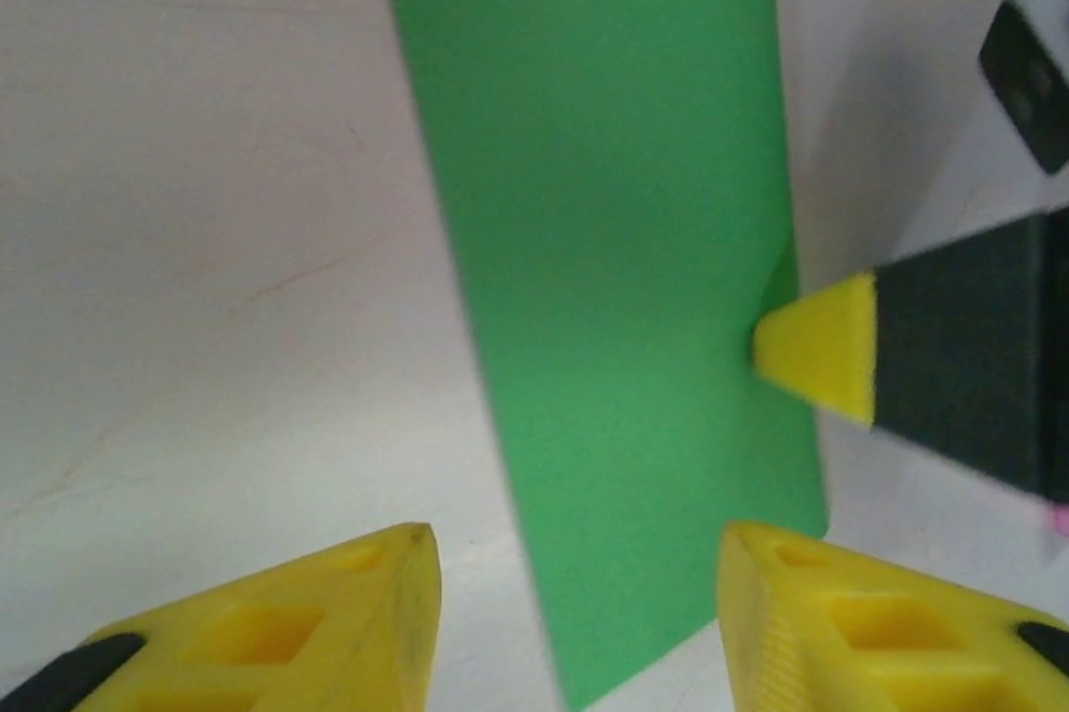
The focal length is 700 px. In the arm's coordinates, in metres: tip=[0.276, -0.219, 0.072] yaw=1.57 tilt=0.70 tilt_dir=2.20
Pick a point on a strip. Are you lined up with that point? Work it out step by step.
Strip: at (619, 267)
Spot straight below the gripper: (422, 461)
Error right in the picture ≈ 0.048 m
Error up in the picture ≈ 0.038 m
Picture right, in the arm's axes = (cos(yaw), sin(yaw)) = (cos(1.57), sin(1.57)) = (0.001, 1.000)
Picture up, in the arm's axes = (-sin(yaw), cos(yaw)) = (-1.000, 0.001)
Move = error right × picture right + error up × picture up = 0.048 × (0.001, 1.000) + 0.038 × (-1.000, 0.001) = (-0.038, 0.048) m
Target = tip + move = (0.276, -0.219) + (-0.038, 0.048) = (0.238, -0.171) m
Length of the move = √((-0.038)² + 0.048²) = 0.061 m
Lined up (within 0.02 m)? 0.061 ≥ 0.02, so no
